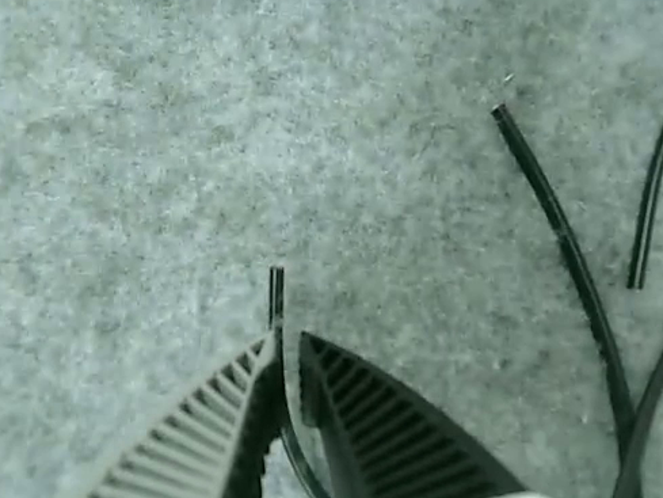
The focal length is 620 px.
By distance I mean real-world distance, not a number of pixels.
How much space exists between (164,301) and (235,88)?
0.054 m

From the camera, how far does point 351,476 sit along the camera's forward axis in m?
0.089

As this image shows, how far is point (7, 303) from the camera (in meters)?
0.144

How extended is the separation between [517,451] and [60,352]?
11.1 centimetres

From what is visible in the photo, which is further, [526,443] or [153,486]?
[526,443]

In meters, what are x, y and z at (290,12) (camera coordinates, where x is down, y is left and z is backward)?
(-0.058, 0.010, -0.152)

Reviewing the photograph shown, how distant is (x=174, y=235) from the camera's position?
147 millimetres

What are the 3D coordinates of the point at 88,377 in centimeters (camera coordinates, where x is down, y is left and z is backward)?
(3.0, 5.6, -14.5)

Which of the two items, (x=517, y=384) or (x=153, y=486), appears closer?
(x=153, y=486)

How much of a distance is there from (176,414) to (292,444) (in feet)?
0.184

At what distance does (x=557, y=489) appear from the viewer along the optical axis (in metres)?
0.152

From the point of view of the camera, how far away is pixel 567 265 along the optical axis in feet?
0.505

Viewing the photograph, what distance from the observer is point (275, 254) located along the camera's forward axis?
0.149 meters

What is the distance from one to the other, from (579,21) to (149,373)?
0.138m

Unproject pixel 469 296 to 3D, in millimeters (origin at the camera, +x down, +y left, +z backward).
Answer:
(12, -34, -152)

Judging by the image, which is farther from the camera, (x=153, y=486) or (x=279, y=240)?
(x=279, y=240)

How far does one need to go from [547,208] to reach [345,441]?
8.7 cm

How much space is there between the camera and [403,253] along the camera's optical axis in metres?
0.151

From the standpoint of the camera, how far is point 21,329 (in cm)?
14.4

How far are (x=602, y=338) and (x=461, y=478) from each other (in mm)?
84

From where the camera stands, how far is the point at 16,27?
146 millimetres
